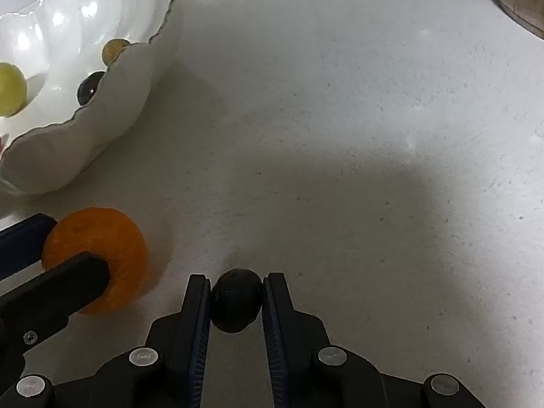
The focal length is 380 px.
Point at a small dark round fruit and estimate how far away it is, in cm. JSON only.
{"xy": [236, 304], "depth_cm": 11.1}
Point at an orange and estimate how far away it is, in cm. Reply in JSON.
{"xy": [114, 246], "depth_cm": 14.0}
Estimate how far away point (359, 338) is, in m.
0.13
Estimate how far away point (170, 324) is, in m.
0.09
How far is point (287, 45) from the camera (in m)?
0.26
